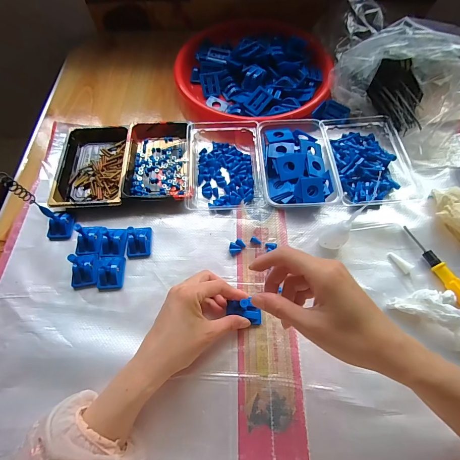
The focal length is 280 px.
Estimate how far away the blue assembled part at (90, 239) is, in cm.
40.0
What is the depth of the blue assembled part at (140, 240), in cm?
39.5
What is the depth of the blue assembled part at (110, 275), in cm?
38.5
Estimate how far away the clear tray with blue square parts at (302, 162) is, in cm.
45.2
